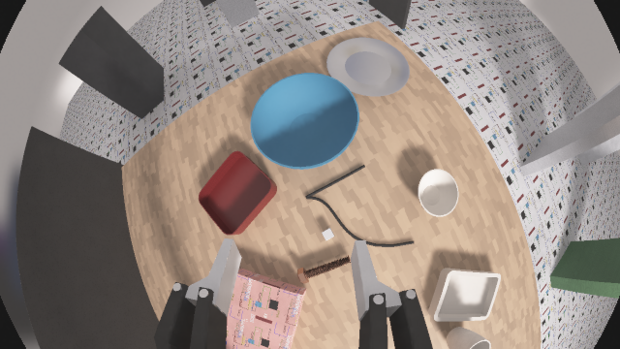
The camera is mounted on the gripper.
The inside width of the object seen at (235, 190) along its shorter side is 110 mm.
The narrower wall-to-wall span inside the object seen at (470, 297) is 83 mm.
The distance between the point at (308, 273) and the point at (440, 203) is 268 mm.
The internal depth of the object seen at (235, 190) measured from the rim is 31 mm.
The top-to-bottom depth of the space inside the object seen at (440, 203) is 33 mm.
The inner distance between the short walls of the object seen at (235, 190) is 129 mm.
